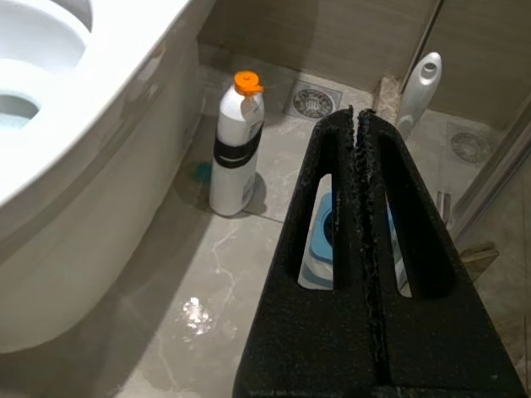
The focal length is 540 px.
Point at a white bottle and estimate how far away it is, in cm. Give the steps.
Pixel: (235, 147)
Opposite edges: (214, 140), (258, 146)
Size in the image = √((258 − 214)² + (146 − 140)²) = 44 px
Actual size ≈ 6.4 cm
Distance = focal length × actual size ÷ size in the image = 540 × 6.4 ÷ 44 = 78.5 cm
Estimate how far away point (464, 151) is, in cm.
104.3
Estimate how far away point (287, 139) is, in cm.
101.6
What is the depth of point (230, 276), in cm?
82.8
